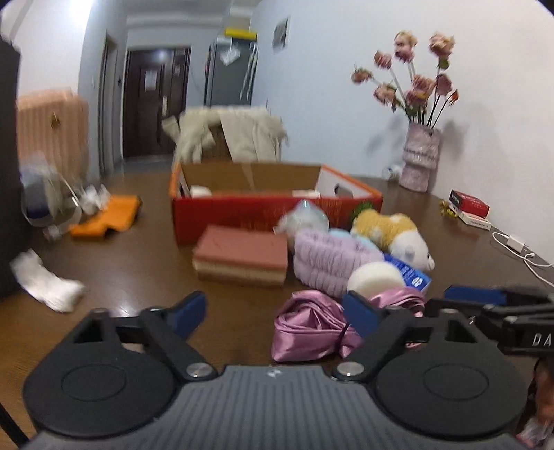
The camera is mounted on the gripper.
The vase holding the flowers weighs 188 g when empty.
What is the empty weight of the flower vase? 188 g
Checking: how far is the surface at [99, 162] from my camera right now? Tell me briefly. 2834 millimeters.
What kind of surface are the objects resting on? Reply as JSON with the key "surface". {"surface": "brown tabletop"}
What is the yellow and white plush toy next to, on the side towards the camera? It is next to a rounded white object and a blue item.
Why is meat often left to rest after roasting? Resting lets the juices settle so that less runs out when the meat is cut.
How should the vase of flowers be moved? Upright, gripping the vase gently
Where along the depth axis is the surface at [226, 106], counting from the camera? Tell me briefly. Maybe 2748 millimeters.
